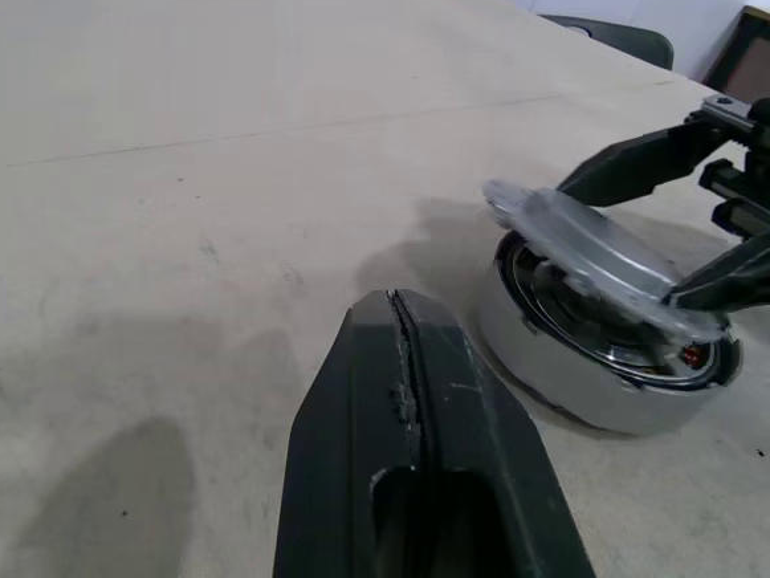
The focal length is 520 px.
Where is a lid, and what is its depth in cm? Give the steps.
Location: (598, 252)
Edges: (488, 182), (716, 339)
Size in the image = √((716 − 488)² + (339 − 182)²) = 277 px
Actual size ≈ 9.4 cm
Distance = focal length × actual size ÷ size in the image = 520 × 9.4 ÷ 277 = 17.6 cm
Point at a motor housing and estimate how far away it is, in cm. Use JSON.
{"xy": [585, 371], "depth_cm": 16.3}
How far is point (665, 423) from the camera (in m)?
0.170
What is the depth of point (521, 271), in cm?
18.6
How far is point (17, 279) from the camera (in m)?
0.180
